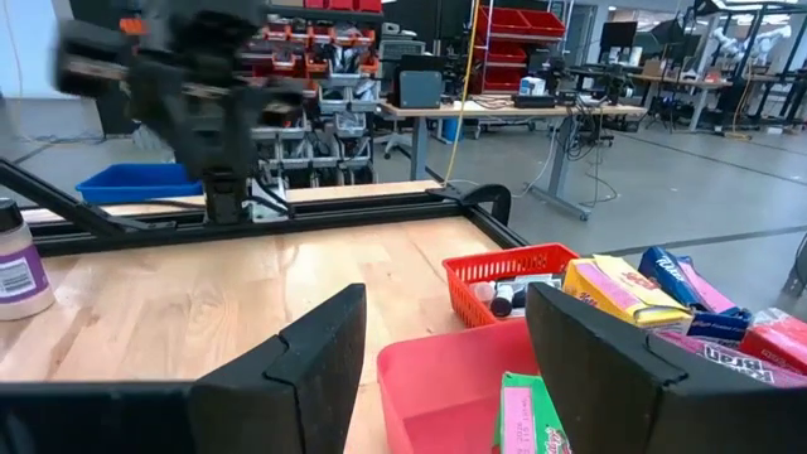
Along the tool axis, the red tray @ (x=441, y=371) sits beyond the tool tip by 15.3 cm.
The yellow box @ (x=603, y=281) lies roughly 19.9 cm from the fingertips.
